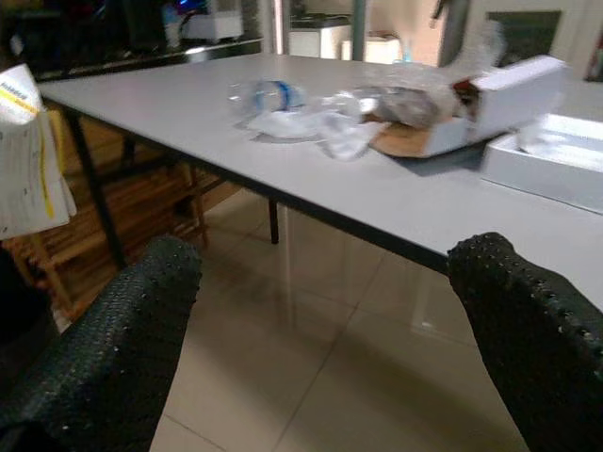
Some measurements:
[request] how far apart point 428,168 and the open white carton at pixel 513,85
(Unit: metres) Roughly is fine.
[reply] 0.11 metres
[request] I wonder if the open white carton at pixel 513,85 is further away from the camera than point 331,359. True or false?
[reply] false
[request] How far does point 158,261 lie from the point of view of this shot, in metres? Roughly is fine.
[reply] 0.08 metres
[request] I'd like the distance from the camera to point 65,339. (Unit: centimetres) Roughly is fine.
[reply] 6 centimetres
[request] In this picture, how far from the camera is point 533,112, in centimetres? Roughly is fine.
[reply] 38 centimetres
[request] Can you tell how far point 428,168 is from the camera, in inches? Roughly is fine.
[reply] 15 inches
